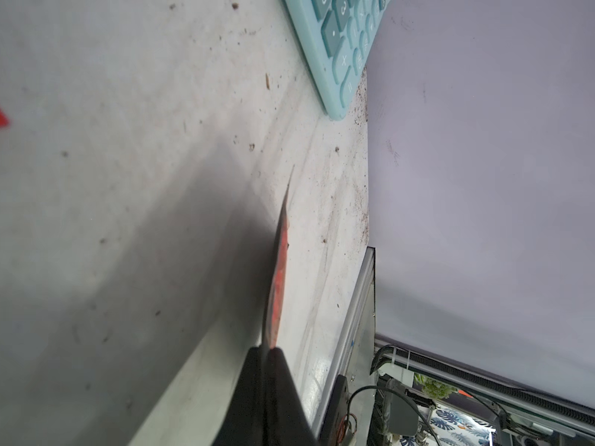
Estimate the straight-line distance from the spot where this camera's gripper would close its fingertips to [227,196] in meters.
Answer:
0.06

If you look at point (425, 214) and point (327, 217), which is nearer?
point (327, 217)

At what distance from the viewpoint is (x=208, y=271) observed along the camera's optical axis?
96 millimetres

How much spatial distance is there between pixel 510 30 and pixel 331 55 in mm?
217

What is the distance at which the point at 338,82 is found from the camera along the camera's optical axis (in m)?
0.17

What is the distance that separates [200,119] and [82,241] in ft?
0.17

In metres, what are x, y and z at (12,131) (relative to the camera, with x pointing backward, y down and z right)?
(-0.041, -0.016, -0.055)

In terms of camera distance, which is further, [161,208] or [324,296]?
[324,296]

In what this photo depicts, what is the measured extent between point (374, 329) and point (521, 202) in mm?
369

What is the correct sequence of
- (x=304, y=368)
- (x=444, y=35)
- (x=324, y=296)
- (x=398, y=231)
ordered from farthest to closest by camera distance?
1. (x=398, y=231)
2. (x=444, y=35)
3. (x=324, y=296)
4. (x=304, y=368)

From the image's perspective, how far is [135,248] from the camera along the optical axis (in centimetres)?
6.7

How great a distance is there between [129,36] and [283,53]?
8.4 cm

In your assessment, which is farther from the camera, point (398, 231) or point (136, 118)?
point (398, 231)

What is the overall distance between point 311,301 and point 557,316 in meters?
0.41

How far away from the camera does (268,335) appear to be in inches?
3.90

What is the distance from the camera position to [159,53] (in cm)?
6.6

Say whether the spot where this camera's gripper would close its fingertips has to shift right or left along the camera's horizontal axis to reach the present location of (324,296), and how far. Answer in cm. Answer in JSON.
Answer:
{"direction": "right", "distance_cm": 3.6}

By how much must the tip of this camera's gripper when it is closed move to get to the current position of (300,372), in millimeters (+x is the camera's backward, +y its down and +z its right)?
(-113, 66, 13)

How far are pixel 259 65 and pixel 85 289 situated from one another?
10.3 cm

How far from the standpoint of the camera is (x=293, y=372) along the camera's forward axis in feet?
0.64

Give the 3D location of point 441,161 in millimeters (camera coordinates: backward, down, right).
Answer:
(-343, -74, 180)

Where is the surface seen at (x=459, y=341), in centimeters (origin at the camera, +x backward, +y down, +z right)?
(-53.2, 21.5, 31.0)

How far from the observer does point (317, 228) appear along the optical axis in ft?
0.66

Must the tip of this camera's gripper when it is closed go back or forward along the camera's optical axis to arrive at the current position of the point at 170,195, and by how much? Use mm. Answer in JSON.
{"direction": "back", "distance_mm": 20}

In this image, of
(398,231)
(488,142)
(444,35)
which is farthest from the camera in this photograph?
(398,231)

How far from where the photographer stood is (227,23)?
0.09m

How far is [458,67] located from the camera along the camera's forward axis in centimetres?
28.1
